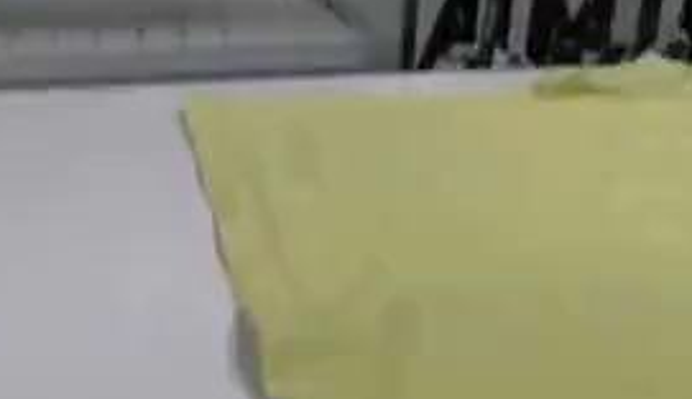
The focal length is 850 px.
Question: The point at [338, 397] or the point at [169, 290], which one's closer?
Answer: The point at [338, 397] is in front.

Question: Find the distance between the point at [430, 62] and the camera. Use inches. No need to be exact.
Answer: That's 60 in.

Question: Distance of the point at [517, 274] from the lens? Use inches. No need to be exact.
Answer: The depth is 14 in.

Question: What is the Euclidean distance between the point at [338, 397] and the point at [49, 359]? Use inches. No need to be exact.
Answer: Somewhere around 4 in.

Question: Estimate depth: the point at [215, 277]. Use inches. No need to be exact.
Answer: Its depth is about 14 in.

